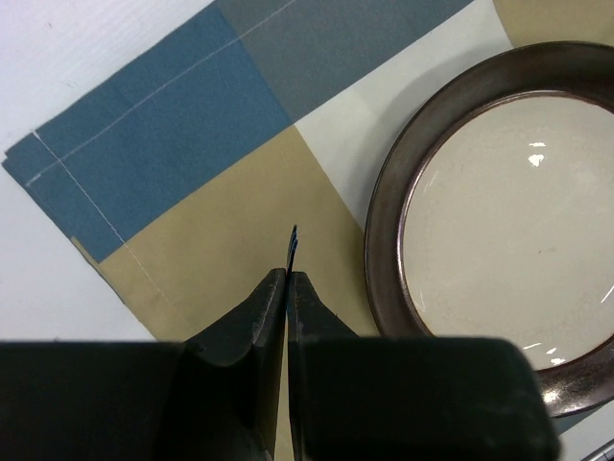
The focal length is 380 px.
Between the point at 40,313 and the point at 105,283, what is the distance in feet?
0.15

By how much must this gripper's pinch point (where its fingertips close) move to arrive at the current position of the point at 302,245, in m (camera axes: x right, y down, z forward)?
(0.005, -0.012, 0.081)

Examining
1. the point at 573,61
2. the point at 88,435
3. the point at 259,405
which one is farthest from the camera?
the point at 573,61

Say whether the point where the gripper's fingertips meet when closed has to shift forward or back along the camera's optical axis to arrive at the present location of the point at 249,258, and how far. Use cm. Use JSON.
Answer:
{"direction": "forward", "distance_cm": 8.0}

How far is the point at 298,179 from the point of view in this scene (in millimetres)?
225

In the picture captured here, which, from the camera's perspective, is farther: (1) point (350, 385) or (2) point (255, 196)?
(2) point (255, 196)

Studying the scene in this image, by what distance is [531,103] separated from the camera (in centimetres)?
21.5

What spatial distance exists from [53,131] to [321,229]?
16.4 cm

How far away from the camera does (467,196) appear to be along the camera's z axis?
22.6 centimetres

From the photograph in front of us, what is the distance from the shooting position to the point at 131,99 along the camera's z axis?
211mm

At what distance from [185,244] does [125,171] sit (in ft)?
0.18

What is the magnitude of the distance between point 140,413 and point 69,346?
0.01m

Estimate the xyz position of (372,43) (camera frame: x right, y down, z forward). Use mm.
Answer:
(41, -112, 216)

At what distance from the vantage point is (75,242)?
221 mm

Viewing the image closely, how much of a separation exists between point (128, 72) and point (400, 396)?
9.14 inches

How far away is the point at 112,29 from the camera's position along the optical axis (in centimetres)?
20.6

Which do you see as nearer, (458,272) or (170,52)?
(170,52)

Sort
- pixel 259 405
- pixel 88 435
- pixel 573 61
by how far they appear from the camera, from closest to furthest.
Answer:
pixel 88 435
pixel 259 405
pixel 573 61

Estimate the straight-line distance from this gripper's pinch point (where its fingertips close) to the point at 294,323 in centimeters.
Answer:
5.8

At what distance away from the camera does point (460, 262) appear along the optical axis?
0.762ft

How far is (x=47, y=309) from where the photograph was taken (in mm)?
228

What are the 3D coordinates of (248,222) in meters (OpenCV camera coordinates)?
(-0.033, -0.009, 0.226)

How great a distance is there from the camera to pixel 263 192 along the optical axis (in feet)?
0.74

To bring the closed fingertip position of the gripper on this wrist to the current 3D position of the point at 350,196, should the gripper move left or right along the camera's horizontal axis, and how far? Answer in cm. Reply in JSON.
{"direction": "right", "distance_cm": 3.4}

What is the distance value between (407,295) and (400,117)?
106mm

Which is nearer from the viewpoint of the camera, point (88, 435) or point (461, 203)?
point (88, 435)

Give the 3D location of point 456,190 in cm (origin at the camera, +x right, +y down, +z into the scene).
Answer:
(9.2, -2.8, 22.4)
